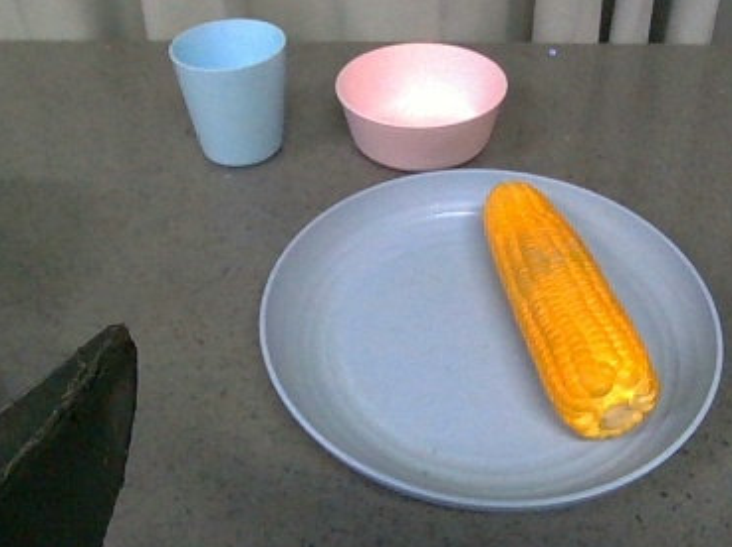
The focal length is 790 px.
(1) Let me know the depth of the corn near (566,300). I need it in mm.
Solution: Seen from the camera, the corn near (566,300) lies at a depth of 366 millimeters.
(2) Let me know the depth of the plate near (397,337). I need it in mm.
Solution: Seen from the camera, the plate near (397,337) lies at a depth of 408 millimeters.
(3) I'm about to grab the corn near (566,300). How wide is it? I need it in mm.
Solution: Measured across, the corn near (566,300) comes to 47 millimeters.
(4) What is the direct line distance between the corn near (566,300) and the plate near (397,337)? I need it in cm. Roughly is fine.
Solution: From the corn near (566,300) to the plate near (397,337) it is 9 centimeters.
